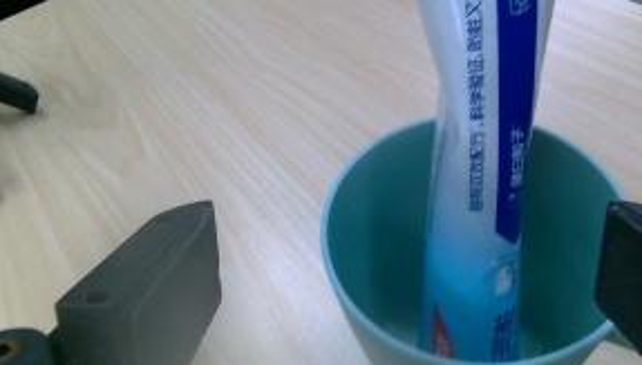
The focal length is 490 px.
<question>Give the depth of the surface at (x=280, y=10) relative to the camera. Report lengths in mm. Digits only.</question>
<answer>420</answer>
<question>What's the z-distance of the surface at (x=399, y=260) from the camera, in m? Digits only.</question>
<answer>0.196</answer>
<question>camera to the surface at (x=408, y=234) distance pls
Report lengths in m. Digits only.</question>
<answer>0.191</answer>
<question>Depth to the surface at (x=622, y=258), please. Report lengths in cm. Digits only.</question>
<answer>8.4</answer>
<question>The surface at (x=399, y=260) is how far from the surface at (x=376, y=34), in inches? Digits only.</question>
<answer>9.0</answer>
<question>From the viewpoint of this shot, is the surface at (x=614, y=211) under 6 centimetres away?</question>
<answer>no</answer>
